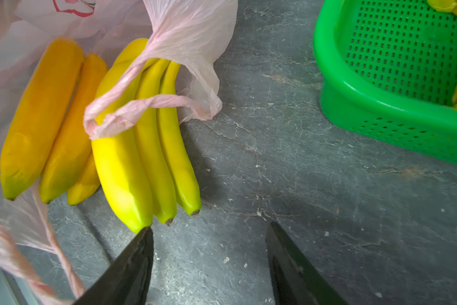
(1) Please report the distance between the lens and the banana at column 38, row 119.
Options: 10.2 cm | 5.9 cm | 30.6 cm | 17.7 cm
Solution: 17.7 cm
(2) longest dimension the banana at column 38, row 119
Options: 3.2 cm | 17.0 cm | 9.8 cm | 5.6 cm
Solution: 17.0 cm
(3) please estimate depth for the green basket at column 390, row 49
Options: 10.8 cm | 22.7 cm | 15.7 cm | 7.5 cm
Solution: 22.7 cm
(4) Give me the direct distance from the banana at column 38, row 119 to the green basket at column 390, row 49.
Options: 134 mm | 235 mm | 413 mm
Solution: 413 mm
